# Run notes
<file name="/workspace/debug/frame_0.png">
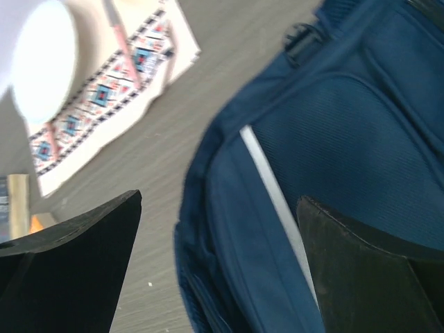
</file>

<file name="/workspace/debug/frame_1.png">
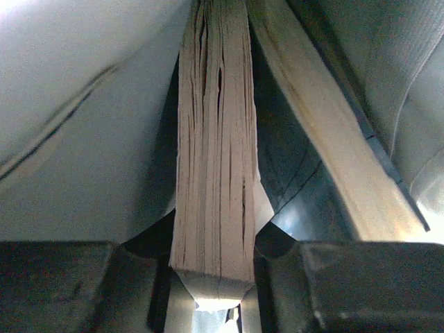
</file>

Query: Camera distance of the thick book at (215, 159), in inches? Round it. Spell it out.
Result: Three inches.
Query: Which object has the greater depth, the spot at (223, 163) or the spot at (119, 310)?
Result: The spot at (223, 163).
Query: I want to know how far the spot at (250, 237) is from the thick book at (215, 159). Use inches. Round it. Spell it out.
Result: One inch.
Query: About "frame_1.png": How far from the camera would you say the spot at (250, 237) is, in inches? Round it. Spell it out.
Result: Three inches.
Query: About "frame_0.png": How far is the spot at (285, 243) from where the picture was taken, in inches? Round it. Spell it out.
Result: Eight inches.
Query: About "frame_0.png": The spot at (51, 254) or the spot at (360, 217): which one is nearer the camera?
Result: The spot at (51, 254).
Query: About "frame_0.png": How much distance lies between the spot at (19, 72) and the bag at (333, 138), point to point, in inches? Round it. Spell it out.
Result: Twenty-three inches.
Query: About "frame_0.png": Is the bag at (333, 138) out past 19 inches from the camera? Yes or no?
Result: No.
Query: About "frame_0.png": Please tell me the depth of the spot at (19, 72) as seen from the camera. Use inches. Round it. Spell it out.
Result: Twenty inches.
